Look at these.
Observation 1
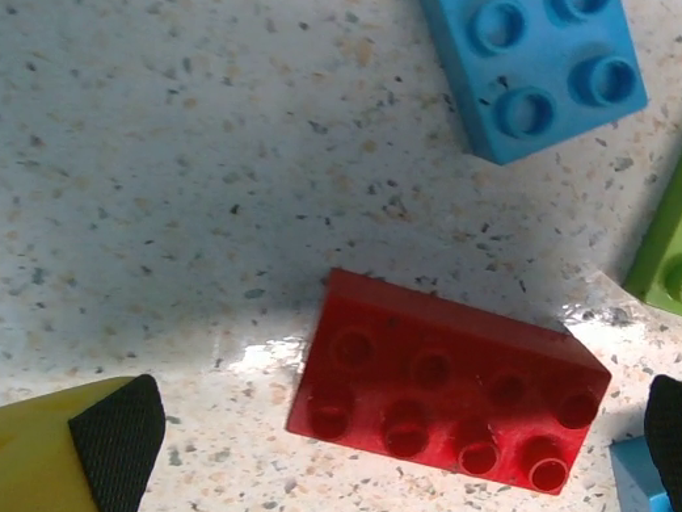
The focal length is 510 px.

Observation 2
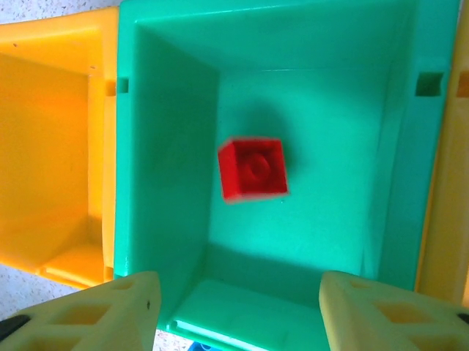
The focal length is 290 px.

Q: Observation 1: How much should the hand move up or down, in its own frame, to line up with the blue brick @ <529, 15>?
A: Up 6.4 centimeters.
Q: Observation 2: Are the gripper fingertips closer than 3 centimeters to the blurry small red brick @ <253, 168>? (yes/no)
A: No.
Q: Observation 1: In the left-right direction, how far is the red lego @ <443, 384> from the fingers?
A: Right 0.8 centimeters.
